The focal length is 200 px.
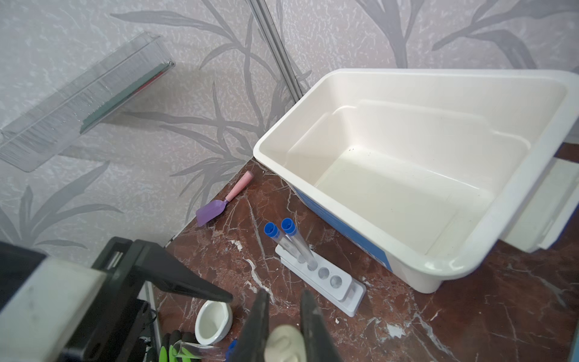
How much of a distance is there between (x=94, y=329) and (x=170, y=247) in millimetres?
538

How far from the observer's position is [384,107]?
0.363 metres

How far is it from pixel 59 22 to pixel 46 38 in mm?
41

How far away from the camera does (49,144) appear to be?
391 mm

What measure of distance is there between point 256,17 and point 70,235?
783 mm

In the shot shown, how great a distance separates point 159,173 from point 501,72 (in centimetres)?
73.7

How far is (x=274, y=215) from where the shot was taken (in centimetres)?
49.3

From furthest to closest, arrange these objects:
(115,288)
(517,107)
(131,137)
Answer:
(131,137), (517,107), (115,288)

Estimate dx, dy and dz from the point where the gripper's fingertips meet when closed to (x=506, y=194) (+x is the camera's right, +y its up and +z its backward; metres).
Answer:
(0.176, 0.042, -0.064)

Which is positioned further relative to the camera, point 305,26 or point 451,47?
point 305,26

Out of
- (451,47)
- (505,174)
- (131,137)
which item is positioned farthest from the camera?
(131,137)

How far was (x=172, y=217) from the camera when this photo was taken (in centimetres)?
68.9

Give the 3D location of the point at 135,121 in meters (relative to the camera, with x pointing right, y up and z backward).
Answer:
(-0.392, 0.152, -0.545)

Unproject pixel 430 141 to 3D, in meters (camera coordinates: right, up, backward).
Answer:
(0.244, 0.063, -0.334)

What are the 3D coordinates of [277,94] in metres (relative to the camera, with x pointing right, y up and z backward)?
(-0.017, 0.304, -0.754)

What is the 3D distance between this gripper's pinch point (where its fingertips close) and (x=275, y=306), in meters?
0.314

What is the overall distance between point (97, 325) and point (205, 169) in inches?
23.70

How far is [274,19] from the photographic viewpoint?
2.019 ft

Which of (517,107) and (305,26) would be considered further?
(305,26)

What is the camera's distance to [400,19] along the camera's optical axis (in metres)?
0.389

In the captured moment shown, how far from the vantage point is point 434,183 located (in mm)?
356

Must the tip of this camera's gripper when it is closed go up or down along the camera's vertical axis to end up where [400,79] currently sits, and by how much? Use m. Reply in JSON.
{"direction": "up", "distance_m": 0.197}

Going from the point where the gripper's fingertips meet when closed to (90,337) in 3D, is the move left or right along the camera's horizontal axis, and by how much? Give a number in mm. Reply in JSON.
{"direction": "left", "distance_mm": 115}

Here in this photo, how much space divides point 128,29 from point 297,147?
479 mm

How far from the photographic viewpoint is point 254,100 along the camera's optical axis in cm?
71.4

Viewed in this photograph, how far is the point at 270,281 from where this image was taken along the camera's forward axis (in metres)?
0.397
